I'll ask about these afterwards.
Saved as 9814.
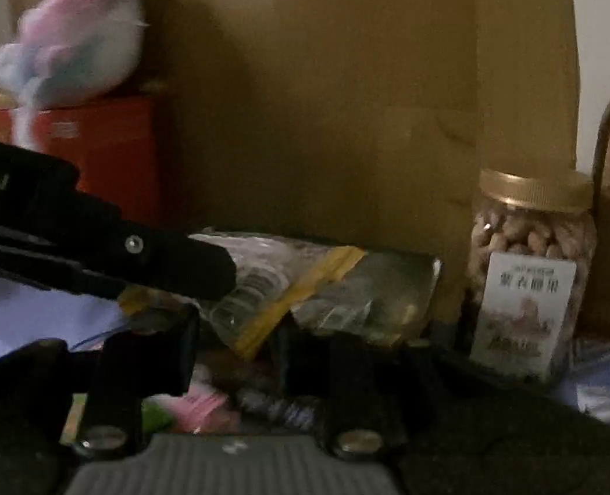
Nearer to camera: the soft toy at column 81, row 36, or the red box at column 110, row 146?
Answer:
The soft toy.
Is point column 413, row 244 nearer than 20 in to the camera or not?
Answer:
Yes.
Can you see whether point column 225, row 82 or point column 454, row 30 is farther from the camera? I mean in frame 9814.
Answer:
Point column 225, row 82.
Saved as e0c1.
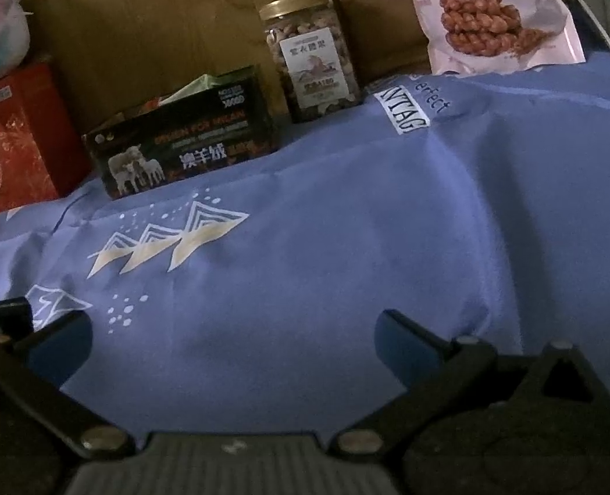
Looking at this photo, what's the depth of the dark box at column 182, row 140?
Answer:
16.3 in.
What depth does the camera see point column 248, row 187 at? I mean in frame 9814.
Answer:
16.9 in.
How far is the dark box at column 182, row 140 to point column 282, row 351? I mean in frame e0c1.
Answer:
11.3 in.
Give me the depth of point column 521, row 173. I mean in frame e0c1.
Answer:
9.9 in.
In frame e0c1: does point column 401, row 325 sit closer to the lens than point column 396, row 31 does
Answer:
Yes.
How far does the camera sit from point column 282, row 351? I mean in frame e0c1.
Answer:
8.0 in.
